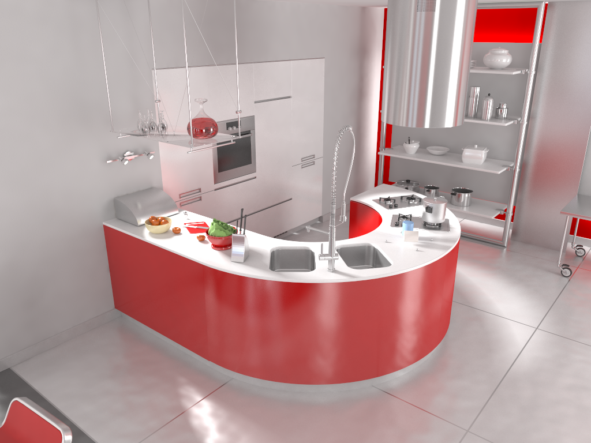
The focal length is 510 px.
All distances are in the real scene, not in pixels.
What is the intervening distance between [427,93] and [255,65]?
6.62ft

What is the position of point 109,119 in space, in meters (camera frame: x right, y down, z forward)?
(-1.44, -0.80, 3.97)

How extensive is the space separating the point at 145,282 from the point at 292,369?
1.37 meters

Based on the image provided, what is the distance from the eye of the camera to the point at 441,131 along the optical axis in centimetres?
632

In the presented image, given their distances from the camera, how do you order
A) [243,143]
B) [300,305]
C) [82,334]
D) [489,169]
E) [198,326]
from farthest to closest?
[489,169] > [243,143] > [82,334] > [198,326] > [300,305]

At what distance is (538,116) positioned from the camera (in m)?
5.51

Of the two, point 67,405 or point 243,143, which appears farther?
point 243,143

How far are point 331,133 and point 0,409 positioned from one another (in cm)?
448

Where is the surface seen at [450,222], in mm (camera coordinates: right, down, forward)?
(1244, 12, 4109)

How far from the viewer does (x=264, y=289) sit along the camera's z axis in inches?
128

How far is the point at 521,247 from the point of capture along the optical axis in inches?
230

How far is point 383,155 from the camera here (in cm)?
655

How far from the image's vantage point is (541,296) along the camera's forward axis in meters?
4.77

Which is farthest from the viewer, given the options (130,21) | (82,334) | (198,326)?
(82,334)

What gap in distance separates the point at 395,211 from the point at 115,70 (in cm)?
252

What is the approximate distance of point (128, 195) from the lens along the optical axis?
4222 millimetres

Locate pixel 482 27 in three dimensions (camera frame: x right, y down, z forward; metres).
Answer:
(2.18, -2.26, 5.97)

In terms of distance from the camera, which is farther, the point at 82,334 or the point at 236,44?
the point at 82,334

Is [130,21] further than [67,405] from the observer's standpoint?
Yes

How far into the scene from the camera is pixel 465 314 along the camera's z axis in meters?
4.47

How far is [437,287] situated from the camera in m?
3.60

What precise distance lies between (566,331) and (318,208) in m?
3.18

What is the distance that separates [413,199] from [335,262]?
4.97 feet
